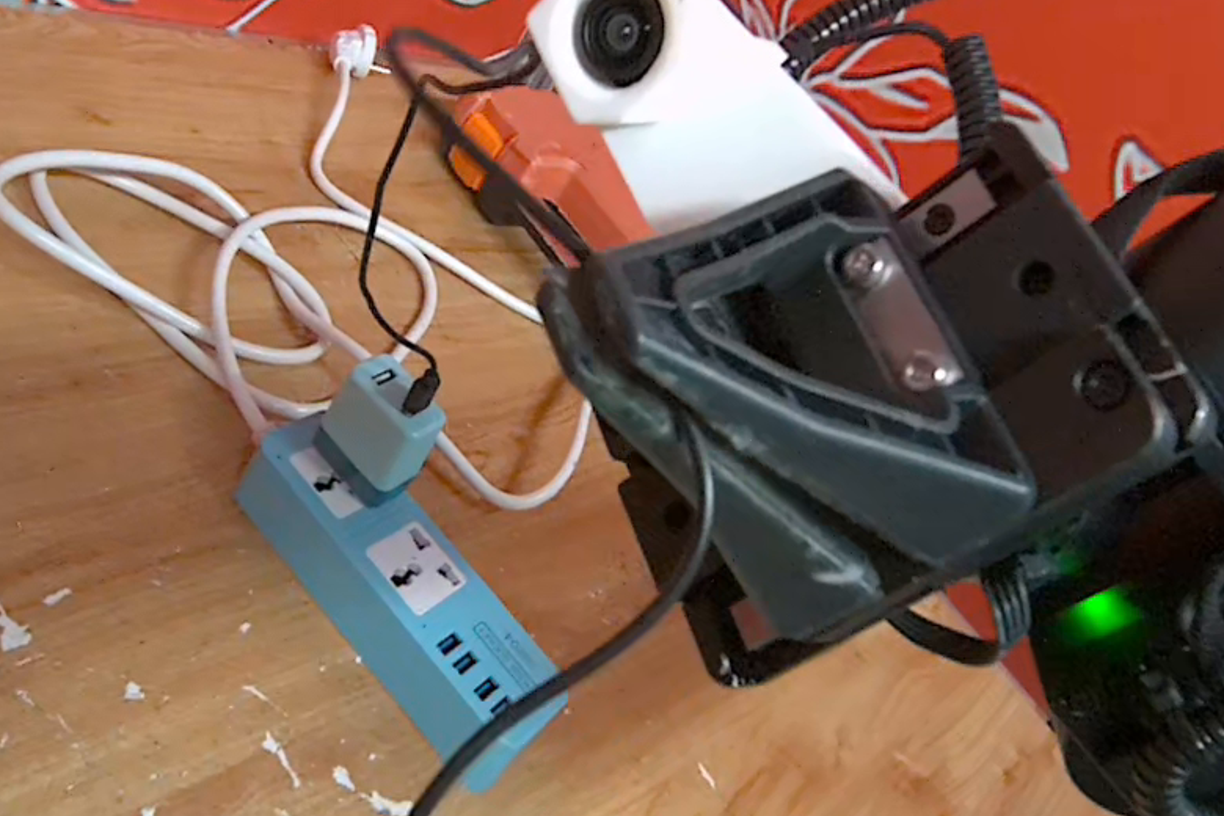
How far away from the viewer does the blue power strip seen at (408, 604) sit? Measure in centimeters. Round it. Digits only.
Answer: 42
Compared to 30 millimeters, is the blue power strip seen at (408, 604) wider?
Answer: Yes.
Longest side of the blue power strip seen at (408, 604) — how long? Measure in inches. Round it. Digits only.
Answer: 6
